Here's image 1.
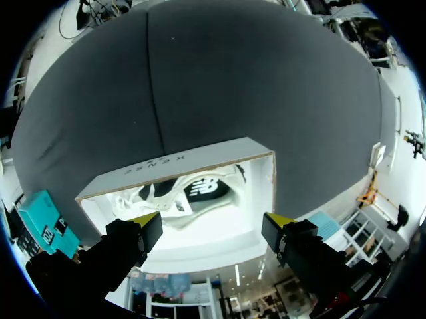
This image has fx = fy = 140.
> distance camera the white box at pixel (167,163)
about 0.229 metres
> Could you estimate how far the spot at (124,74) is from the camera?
about 0.197 metres
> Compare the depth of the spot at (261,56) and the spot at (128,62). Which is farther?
the spot at (261,56)
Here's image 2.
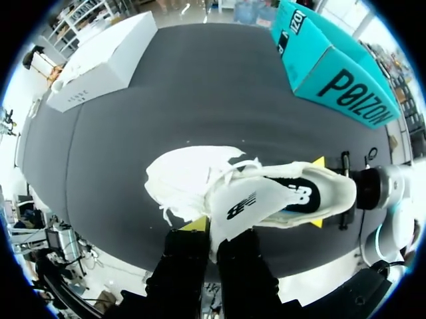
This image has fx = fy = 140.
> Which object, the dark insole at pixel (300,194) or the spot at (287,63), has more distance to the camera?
the spot at (287,63)
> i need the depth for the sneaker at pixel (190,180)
about 0.169 metres
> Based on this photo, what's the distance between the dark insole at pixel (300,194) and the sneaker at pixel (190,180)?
about 0.167 metres
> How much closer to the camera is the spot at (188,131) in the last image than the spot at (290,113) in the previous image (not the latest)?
0.036 metres
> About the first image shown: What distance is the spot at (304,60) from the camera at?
about 0.225 metres
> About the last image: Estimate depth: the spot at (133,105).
about 0.247 metres
